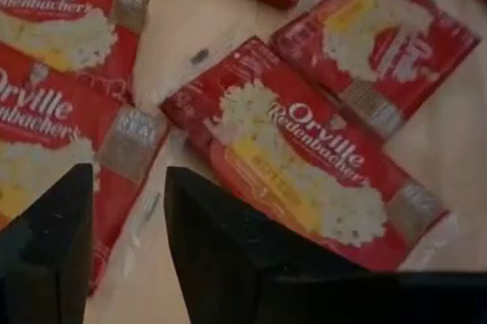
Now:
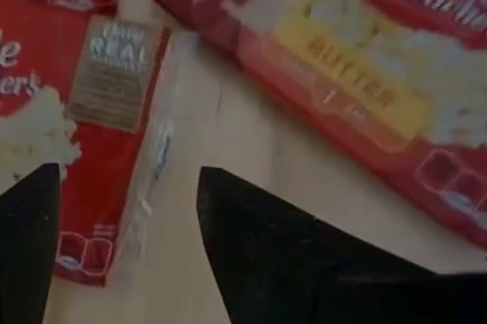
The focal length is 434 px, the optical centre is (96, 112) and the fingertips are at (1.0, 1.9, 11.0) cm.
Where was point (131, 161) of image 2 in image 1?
[132, 202]
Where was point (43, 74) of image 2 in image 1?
[83, 129]
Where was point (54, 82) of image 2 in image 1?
[90, 136]
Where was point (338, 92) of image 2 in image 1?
[268, 191]
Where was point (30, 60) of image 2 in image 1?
[76, 118]
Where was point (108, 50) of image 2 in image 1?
[131, 126]
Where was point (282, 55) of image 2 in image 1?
[236, 160]
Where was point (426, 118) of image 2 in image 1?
[319, 219]
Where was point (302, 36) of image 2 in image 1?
[249, 152]
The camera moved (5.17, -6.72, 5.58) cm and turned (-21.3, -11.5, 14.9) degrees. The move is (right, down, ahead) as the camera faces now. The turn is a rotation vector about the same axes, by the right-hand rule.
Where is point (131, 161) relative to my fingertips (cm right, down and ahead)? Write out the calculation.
In image 1: (132, 202)
Lens distortion: small
Corrected for the turn = (132, 202) rotated by (21.3, 11.5, -14.9) degrees = (224, 16)
Shift in y = 16 - 161 = -145 px
Pixels from centre = 16 - 112 = -96 px
Depth = (focal length · move down - pixels from centre · move ahead) / shift = (434 · (-6.72) - (-96) · 5.58) / (-145) = (-2916.48 - (-535.68)) / (-145) = -2380.8 / (-145) = 16.4 cm
Right of the camera = (x - centre x) · depth / focal length = (131 - 96) · 16.4 / 434 = 1.3 cm
Down from the camera = (y - centre y) · depth / focal length = (161 - 112) · 16.4 / 434 = 1.9 cm
From the fingertips = (right, down, depth) - fingertips = (1.3, 1.9, 16.4) - (1.0, 1.9, 11.0) = (0.3, 0.0, 5.4) cm
Would the fingertips close on that exact spot? no
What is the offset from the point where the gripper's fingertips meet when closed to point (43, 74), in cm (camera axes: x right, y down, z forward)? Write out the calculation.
In image 1: (83, 129)
Lens distortion: small
Corrected for the turn = (83, 129) rotated by (21.3, 11.5, -14.9) degrees = (156, -47)
Shift in y = -47 - 74 = -121 px
Pixels from centre = -47 - 112 = -159 px
Depth = (focal length · move down - pixels from centre · move ahead) / shift = (434 · (-6.72) - (-159) · 5.58) / (-121) = (-2916.48 - (-887.22)) / (-121) = -2029.26 / (-121) = 16.8 cm
Right of the camera = (x - centre x) · depth / focal length = (43 - 96) · 16.8 / 434 = -2.1 cm
Down from the camera = (y - centre y) · depth / focal length = (74 - 112) · 16.8 / 434 = -1.5 cm
From the fingertips = (right, down, depth) - fingertips = (-2.1, -1.5, 16.8) - (1.0, 1.9, 11.0) = (-3.1, -3.4, 5.8) cm
Would the fingertips close on that exact spot? no
